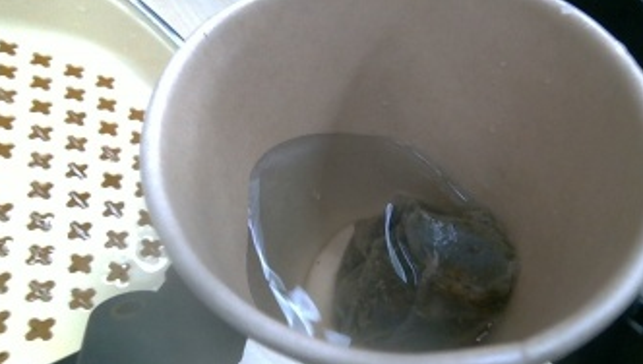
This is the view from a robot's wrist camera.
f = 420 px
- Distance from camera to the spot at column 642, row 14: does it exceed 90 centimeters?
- No
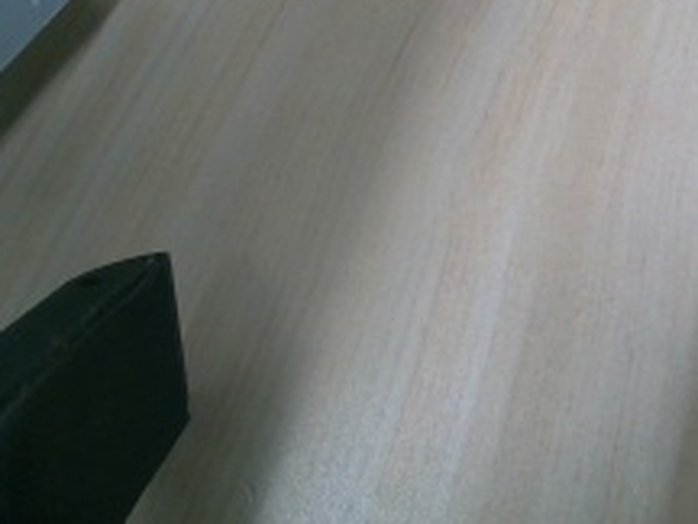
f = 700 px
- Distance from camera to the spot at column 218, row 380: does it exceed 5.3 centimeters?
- Yes
